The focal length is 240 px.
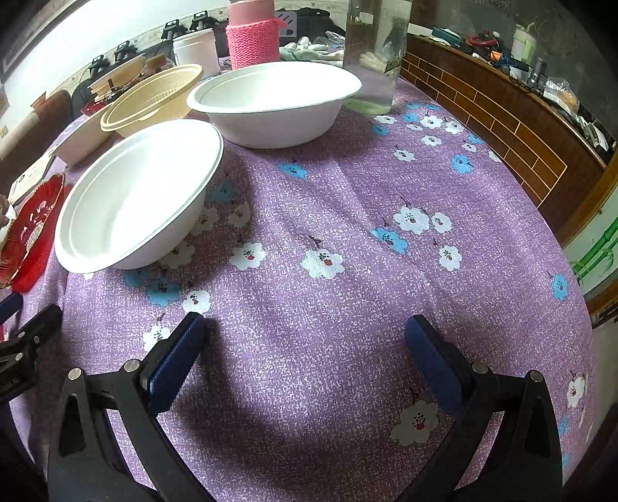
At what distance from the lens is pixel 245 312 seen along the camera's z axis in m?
0.12

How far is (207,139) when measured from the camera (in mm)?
129

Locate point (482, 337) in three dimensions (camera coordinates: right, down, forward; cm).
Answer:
(10.4, 5.0, 10.5)

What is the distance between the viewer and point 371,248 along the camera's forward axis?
0.14 meters

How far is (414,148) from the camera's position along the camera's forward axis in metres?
0.20

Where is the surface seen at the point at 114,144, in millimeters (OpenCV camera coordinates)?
(-255, -145, 217)

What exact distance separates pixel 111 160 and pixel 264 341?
0.18 meters

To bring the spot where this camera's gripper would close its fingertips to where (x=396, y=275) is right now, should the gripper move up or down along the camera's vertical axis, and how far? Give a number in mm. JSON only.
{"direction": "up", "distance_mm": 24}

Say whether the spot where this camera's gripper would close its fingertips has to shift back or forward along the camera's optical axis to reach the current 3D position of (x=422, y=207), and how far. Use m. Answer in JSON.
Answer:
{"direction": "forward", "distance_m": 0.029}

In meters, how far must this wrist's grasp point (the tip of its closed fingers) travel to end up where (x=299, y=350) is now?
0.03

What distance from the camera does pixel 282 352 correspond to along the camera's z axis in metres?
0.11

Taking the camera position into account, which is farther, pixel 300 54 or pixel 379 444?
pixel 300 54

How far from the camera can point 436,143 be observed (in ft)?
0.65

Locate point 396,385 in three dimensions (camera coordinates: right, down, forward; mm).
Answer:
(44, 64, 96)

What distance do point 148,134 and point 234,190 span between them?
92 millimetres

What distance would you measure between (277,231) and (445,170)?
0.16 m

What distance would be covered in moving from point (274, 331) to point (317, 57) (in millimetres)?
448

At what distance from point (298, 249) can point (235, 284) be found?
0.133ft

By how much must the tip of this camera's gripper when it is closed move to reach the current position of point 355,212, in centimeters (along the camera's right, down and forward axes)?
(3.1, -6.3, 2.3)

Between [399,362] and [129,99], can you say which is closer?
[399,362]

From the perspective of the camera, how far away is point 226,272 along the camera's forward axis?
0.13m

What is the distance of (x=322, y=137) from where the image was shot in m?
0.20

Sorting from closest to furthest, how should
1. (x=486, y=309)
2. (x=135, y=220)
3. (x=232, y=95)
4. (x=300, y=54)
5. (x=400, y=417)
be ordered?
(x=400, y=417)
(x=486, y=309)
(x=135, y=220)
(x=232, y=95)
(x=300, y=54)

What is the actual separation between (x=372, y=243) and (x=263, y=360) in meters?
0.09

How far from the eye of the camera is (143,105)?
237mm

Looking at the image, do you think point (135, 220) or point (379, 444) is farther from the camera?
point (135, 220)

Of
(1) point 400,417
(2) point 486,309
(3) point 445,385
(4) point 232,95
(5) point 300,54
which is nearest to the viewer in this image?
(3) point 445,385
